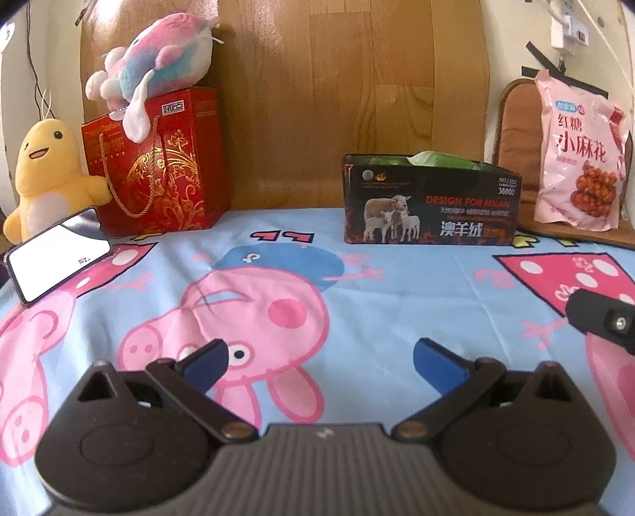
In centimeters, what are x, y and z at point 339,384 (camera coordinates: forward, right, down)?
(15.6, 0.8, 6.2)

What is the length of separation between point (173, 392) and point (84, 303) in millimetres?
246

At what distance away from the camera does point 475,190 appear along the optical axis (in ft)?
0.883

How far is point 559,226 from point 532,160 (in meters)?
0.123

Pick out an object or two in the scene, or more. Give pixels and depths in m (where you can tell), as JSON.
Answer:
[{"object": "cartoon-pig bedsheet", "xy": [318, 286], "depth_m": 0.240}, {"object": "yellow plush duck", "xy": [44, 179]}, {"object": "wooden board", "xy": [349, 99], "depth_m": 0.377}, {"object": "pink-and-blue plush", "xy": [159, 76], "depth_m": 0.258}, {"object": "leaning phone", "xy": [60, 254]}, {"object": "red-and-gold paper gift bag", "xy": [155, 167], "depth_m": 0.332}]

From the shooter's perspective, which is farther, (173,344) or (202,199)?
(202,199)

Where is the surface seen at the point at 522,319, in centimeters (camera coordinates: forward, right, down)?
(18.4, 14.9, 3.6)

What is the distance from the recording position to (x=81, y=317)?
0.201 metres

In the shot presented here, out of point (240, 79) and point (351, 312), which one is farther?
point (240, 79)

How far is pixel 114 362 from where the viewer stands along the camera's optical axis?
16.4cm

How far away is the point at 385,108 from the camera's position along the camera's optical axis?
379mm

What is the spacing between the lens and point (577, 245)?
28.4cm

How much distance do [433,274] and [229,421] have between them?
0.221 metres

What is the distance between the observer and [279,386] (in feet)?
0.510

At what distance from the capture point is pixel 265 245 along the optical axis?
314 mm

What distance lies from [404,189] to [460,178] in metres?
0.062

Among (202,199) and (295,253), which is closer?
(295,253)

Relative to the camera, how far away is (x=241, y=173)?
447 millimetres
